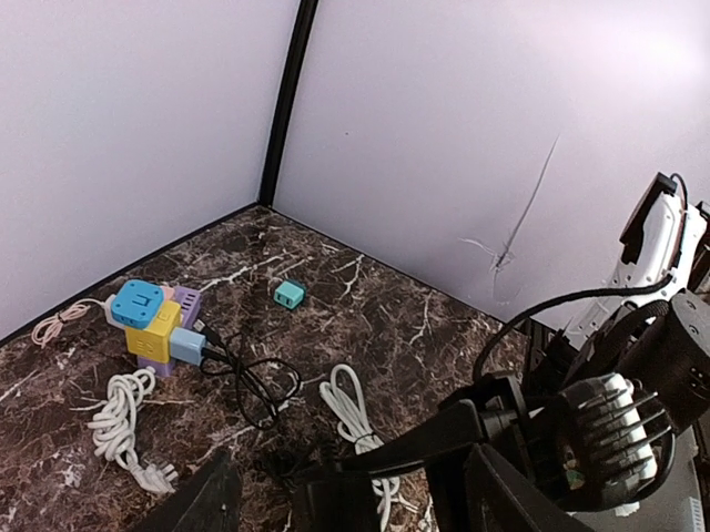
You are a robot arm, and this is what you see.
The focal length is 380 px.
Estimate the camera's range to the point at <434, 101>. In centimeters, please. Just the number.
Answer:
72.4
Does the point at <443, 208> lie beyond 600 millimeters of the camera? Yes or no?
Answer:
Yes
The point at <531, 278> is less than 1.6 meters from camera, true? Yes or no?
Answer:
Yes
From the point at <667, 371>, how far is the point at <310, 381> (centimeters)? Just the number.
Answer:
46.8
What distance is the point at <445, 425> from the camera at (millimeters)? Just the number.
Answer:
146
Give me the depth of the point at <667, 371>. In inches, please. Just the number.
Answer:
4.9
